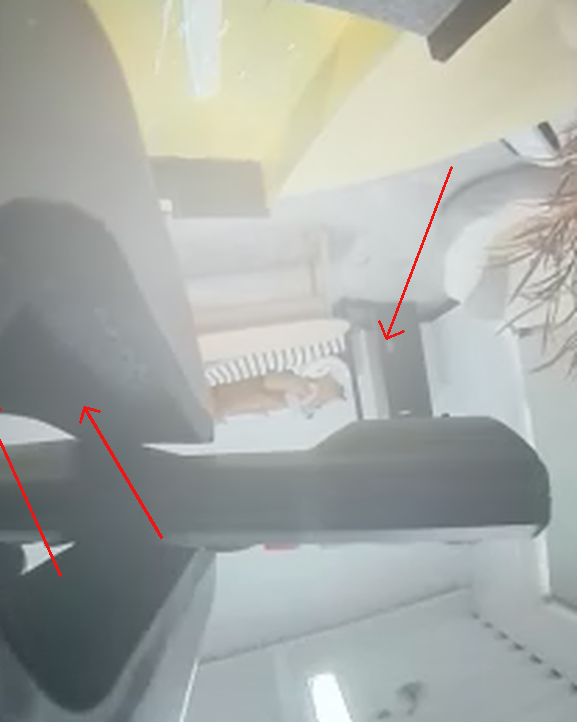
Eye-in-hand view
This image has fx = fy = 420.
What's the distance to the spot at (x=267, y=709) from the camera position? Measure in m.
About 2.47 m

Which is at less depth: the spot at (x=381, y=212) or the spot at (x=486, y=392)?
The spot at (x=381, y=212)

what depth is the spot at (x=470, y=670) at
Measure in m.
About 2.34 m

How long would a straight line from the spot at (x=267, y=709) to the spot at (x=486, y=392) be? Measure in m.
About 2.94 m

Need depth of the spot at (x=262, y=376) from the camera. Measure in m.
About 3.24 m

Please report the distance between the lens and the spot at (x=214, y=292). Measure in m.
About 2.48 m

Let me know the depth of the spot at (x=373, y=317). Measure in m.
About 3.23 m

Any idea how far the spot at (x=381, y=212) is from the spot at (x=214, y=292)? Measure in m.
About 1.01 m

